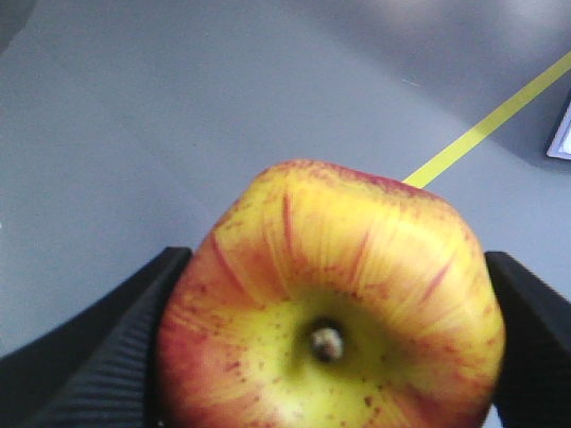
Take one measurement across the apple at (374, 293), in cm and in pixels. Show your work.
Physical size ≈ 6.2 cm
Edge pixels: (171, 293), (492, 293)
Size in pixels = 492 − 171 = 321 px
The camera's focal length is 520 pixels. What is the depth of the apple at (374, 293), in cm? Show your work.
Depth = focal length × physical size / size in pixels = 520 × 6.2 / 321 = 10.0 cm
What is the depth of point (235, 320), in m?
0.098
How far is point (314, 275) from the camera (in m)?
0.097
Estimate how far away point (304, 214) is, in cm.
9.9
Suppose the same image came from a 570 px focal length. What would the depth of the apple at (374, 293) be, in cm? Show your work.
Depth = focal length × physical size / size in pixels = 570 × 6.2 / 321 = 11.0 cm
